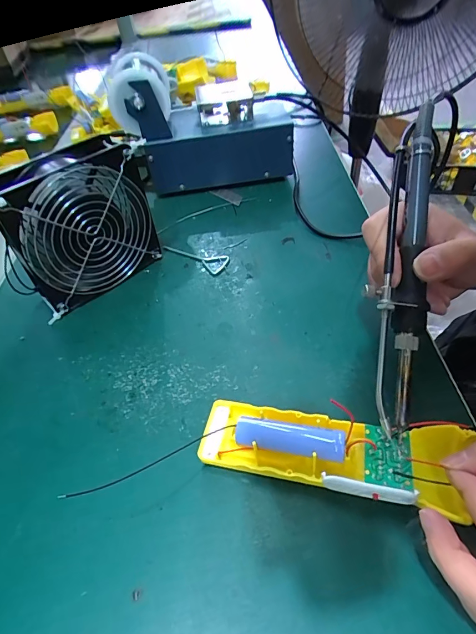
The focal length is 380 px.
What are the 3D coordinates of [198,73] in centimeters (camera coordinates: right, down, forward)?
(-5.9, -36.4, 56.4)

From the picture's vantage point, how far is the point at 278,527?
0.224 metres

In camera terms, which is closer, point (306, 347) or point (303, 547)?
point (303, 547)

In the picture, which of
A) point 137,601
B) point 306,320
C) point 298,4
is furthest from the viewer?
point 298,4

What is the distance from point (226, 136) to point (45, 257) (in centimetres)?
25.6

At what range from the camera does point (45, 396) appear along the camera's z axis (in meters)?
0.294

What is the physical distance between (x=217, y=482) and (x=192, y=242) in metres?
0.260

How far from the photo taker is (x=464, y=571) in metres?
0.159

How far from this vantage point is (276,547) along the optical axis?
21.6 centimetres

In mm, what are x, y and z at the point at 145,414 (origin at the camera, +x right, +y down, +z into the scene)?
(-69, 72, 279)

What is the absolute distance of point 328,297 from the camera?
0.342 meters

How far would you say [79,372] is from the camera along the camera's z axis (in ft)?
1.013

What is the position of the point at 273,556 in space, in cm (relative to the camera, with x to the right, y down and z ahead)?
(2.0, 13.6, 21.3)

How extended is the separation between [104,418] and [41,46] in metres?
1.277

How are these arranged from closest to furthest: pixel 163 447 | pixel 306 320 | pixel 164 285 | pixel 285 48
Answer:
pixel 163 447 < pixel 306 320 < pixel 164 285 < pixel 285 48

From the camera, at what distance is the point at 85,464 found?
10.10 inches

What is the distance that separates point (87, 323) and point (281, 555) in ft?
0.808

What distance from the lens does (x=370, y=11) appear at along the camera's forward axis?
66.0 cm

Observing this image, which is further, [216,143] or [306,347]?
[216,143]

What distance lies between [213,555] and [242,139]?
0.422 meters

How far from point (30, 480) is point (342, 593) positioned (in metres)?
0.204

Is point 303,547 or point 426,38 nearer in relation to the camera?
point 303,547

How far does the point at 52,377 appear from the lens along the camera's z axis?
0.307 meters
